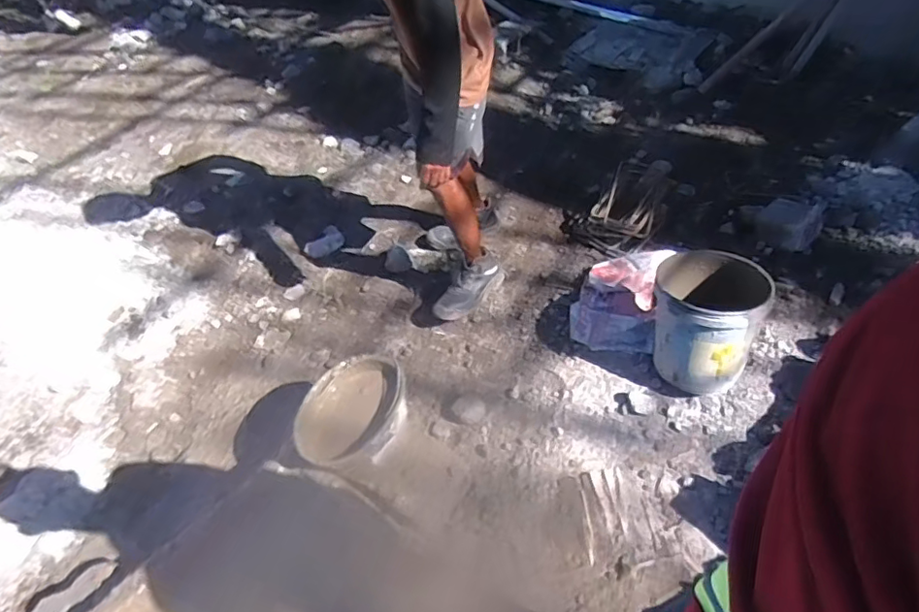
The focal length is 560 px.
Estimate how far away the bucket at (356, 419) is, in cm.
143.8
